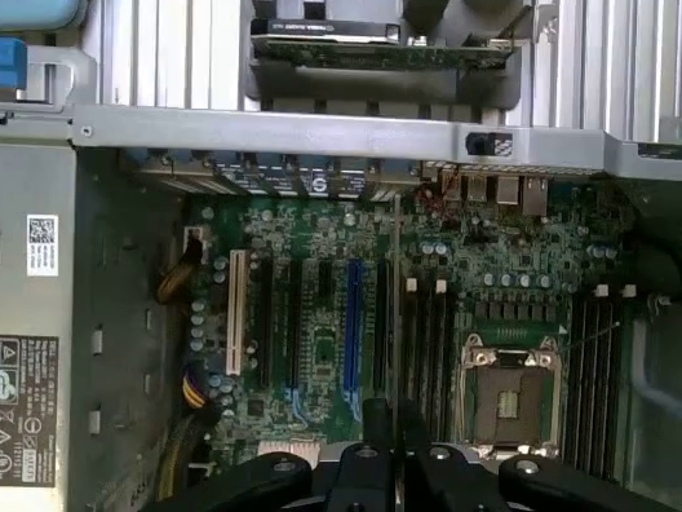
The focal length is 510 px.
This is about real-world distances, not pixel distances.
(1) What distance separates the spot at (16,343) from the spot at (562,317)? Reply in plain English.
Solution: Approximately 33.5 centimeters.
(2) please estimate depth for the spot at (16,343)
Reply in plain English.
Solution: I'd estimate 21.5 centimeters.
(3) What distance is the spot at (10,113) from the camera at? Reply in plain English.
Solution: Estimated at 21.2 centimeters.
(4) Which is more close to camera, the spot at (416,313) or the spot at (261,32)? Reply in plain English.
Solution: The nearer one is the spot at (261,32).
